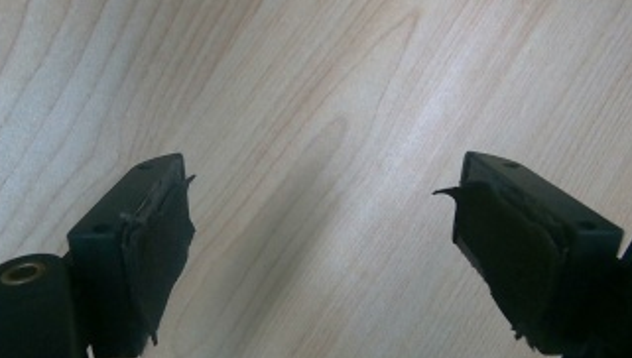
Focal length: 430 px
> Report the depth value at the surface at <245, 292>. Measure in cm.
15.3
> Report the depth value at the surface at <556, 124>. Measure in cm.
17.4
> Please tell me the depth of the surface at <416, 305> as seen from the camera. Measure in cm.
16.4
